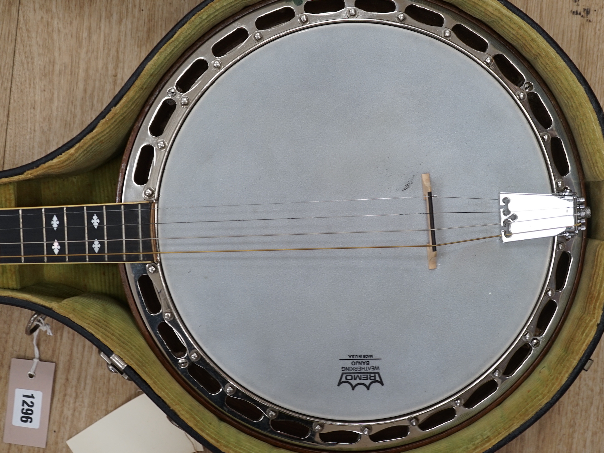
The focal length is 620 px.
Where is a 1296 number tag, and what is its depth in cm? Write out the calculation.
Location: (27, 408)
Edge pixels: (25, 426), (28, 389)
Size in pixels = √((28 - 25)² + (426 - 389)²) = 37 px
Actual size ≈ 3.0 cm
Depth = focal length · actual size / size in pixels = 620 · 3.0 / 37 = 50.3 cm
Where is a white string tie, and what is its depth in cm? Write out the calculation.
Location: (36, 352)
Edge pixels: (31, 377), (42, 317)
Size in pixels = √((42 - 31)² + (377 - 317)²) = 61 px
Actual size ≈ 4.9 cm
Depth = focal length · actual size / size in pixels = 620 · 4.9 / 61 = 49.8 cm
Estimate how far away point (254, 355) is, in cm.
42.0
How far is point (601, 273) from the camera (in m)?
0.407
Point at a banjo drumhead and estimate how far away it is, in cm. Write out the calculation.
Location: (335, 160)
Edge pixels: (344, 419), (358, 22)
Size in pixels = √((358 - 344)² + (419 - 22)²) = 397 px
Actual size ≈ 26.6 cm
Depth = focal length · actual size / size in pixels = 620 · 26.6 / 397 = 41.5 cm
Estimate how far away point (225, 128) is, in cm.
41.6
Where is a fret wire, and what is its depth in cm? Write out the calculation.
Location: (140, 237)
Edge pixels: (139, 204), (141, 260)
Size in pixels = √((141 - 139)² + (260 - 204)²) = 56 px
Actual size ≈ 3.8 cm
Depth = focal length · actual size / size in pixels = 620 · 3.8 / 56 = 42.1 cm
